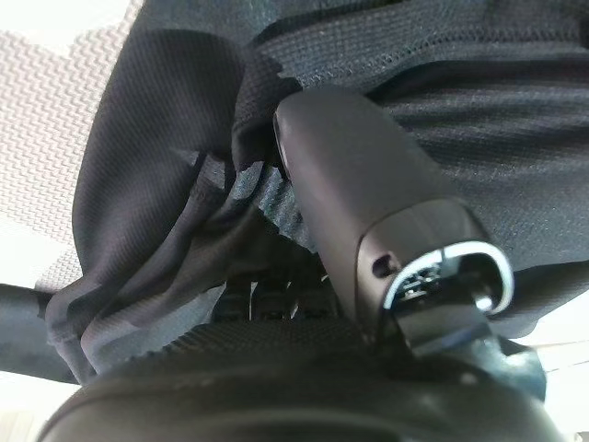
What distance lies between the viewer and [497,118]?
106 mm

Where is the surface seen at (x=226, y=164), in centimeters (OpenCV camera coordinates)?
(-2.4, -2.0, 10.5)

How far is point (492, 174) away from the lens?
0.113 m

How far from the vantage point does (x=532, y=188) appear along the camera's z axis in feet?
0.380

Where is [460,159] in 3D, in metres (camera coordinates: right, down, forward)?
(0.067, -0.023, 0.111)

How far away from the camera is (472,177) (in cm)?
11.3

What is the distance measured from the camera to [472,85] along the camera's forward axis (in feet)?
0.330

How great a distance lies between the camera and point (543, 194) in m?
0.117

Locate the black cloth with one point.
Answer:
[165,165]

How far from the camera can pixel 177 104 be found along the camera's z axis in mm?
96

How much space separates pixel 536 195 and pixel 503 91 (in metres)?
0.047

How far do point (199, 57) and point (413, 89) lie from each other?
7.4 centimetres

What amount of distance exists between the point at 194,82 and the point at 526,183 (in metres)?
0.133

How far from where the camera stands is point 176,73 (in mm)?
91
